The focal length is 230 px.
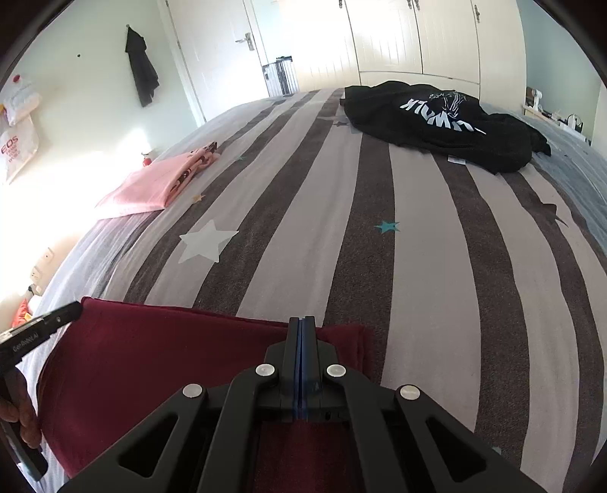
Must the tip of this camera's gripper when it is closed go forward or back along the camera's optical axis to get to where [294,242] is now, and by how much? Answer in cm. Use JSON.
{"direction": "forward", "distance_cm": 6.0}

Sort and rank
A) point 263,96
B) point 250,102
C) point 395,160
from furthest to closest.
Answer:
point 263,96, point 250,102, point 395,160

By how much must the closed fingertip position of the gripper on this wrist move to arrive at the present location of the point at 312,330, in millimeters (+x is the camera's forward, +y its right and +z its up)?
(-25, 3, 6)

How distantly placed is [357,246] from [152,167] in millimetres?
483

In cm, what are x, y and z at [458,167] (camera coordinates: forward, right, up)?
(22.8, 19.4, 12.1)

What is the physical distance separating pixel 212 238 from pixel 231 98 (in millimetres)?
2264

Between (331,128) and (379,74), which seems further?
(379,74)

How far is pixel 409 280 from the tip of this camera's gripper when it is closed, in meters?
0.075

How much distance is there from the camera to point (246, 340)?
0.123 m

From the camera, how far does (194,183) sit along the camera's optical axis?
32.3 cm

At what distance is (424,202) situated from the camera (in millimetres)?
194

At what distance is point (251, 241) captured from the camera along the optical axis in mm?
200

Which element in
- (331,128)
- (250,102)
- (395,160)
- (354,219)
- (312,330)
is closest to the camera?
(312,330)

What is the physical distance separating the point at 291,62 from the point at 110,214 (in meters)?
1.484

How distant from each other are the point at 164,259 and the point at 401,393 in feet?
0.760

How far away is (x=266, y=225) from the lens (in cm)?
21.2

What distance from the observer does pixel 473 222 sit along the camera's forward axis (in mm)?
166

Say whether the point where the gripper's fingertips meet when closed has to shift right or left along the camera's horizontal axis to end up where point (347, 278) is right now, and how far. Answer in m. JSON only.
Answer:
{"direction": "right", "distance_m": 0.029}

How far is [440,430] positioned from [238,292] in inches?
5.93

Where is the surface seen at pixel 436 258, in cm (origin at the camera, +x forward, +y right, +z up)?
(15.1, 9.7, 0.4)

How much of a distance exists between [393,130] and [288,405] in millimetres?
382

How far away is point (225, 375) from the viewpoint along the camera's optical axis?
0.113 metres

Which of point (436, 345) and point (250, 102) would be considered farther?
point (250, 102)

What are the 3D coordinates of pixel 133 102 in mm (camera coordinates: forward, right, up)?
(1212, -1430, 1357)

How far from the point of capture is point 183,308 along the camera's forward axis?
162 millimetres

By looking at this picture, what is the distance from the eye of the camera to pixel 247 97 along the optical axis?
172.0cm

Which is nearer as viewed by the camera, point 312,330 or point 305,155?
point 312,330
